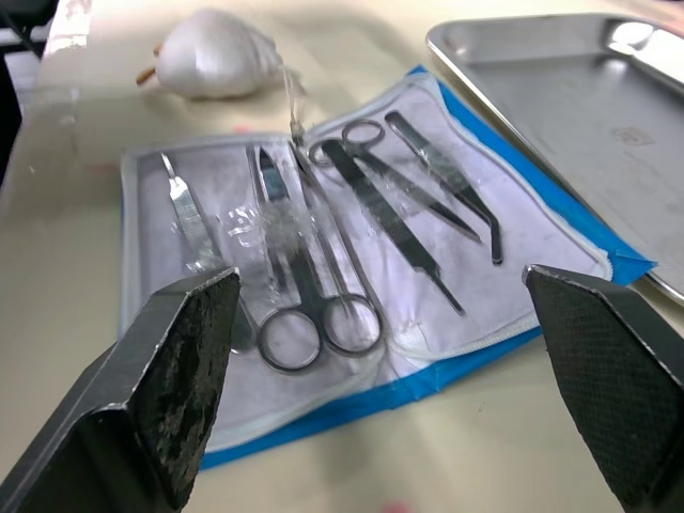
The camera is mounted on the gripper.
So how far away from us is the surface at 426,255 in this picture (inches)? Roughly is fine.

7

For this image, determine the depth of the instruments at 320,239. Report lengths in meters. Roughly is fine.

0.18

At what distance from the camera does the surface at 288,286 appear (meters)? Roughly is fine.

0.17

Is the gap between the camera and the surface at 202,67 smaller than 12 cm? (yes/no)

No.

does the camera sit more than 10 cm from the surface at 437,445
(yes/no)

Yes.

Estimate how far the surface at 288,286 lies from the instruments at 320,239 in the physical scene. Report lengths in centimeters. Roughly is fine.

3

